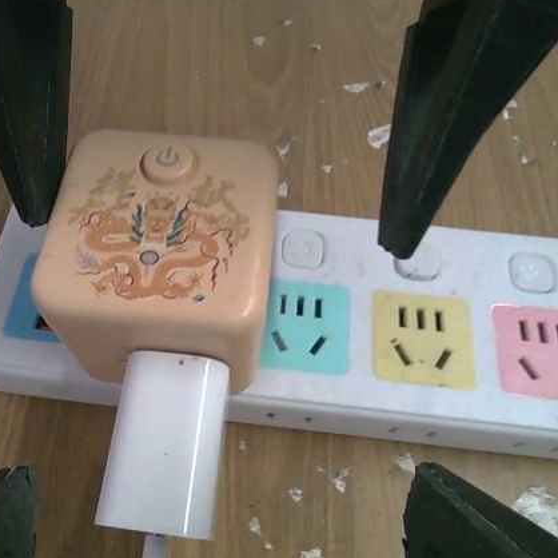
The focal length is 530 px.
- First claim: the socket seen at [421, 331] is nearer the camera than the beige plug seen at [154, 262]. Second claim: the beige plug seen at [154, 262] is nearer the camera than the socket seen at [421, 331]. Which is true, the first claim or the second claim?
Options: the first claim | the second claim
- the second claim
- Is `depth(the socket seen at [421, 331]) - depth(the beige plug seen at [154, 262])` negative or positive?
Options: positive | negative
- positive
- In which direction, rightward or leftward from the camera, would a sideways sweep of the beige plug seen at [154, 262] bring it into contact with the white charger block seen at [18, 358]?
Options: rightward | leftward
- leftward
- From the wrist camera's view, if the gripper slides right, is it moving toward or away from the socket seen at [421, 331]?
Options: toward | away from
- toward
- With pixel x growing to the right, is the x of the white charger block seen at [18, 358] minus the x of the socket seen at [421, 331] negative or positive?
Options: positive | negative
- negative
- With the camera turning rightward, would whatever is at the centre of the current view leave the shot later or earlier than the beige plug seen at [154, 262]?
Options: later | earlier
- later
